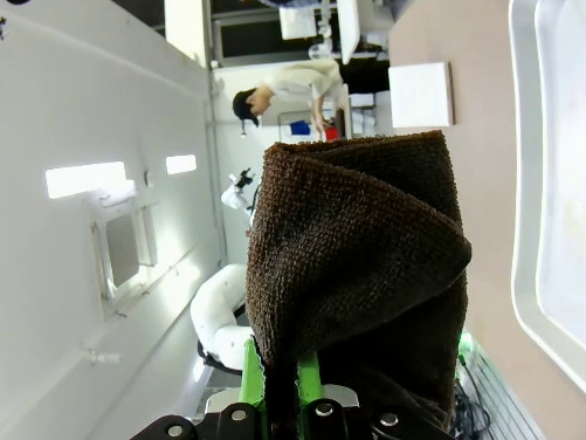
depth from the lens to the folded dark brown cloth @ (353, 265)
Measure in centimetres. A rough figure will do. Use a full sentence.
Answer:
Seen from the camera, the folded dark brown cloth @ (353, 265) lies at a depth of 14 centimetres.
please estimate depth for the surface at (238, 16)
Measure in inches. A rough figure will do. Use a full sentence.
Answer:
In camera coordinates, the surface at (238, 16) has a depth of 233 inches.
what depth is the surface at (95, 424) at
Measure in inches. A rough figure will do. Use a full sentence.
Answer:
The surface at (95, 424) is at a depth of 98 inches.
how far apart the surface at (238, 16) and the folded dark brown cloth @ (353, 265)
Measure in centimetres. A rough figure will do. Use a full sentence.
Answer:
Measured in 3D, the distance from the surface at (238, 16) to the folded dark brown cloth @ (353, 265) is 661 centimetres.
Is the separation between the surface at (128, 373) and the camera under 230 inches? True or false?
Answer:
true
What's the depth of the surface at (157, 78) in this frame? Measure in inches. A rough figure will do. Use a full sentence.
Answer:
Looking through the camera, the surface at (157, 78) is about 161 inches away.
